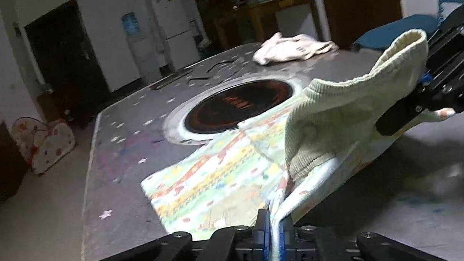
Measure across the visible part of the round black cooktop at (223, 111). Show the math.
Real span ~ 23.2 cm
Endpoints: (186, 127), (289, 84)
Apparent span = sqrt((289 - 186)**2 + (127 - 84)**2) = 112 px
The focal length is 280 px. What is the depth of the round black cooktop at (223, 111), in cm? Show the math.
Depth = focal length * real span / apparent span = 280 * 23.2 / 112 = 58.0 cm
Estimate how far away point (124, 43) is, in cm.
407.5
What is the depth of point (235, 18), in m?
2.390
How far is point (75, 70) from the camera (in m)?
3.713
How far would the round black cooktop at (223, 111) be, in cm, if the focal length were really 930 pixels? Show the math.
Depth = focal length * real span / apparent span = 930 * 23.2 / 112 = 192.6 cm
